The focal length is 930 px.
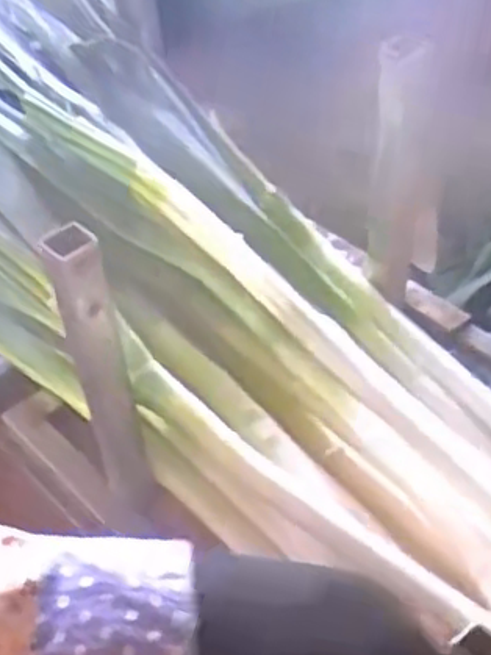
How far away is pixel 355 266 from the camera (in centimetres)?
80.8

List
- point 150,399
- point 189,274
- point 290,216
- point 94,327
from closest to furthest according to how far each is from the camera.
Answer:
1. point 94,327
2. point 150,399
3. point 189,274
4. point 290,216

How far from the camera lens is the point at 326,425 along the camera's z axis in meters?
0.672

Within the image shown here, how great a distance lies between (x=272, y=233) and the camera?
2.624 ft

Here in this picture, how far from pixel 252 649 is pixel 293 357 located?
1.138ft

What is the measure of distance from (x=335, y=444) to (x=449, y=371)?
0.132m

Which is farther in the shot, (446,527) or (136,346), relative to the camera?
(136,346)

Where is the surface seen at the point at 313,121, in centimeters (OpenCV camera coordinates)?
(9.3, -28.2, 134.2)

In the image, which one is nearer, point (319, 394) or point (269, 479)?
point (269, 479)

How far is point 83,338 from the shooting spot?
0.585 m

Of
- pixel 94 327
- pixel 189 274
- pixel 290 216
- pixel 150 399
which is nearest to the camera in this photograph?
pixel 94 327

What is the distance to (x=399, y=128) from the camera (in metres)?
1.206

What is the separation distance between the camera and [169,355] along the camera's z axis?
682 mm

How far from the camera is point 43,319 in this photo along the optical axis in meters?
0.700

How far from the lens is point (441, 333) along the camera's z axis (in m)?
0.791

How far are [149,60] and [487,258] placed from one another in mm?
427

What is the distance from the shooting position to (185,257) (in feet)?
2.406

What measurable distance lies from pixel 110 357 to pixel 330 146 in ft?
2.586

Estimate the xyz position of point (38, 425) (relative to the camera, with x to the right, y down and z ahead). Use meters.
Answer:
(-0.165, 0.078, 0.737)

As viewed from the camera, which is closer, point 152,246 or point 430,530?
point 430,530

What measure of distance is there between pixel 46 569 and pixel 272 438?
292 mm

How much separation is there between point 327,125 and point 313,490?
2.657 ft

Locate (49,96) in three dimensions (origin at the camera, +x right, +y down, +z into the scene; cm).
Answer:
(-16.9, -19.6, 82.4)
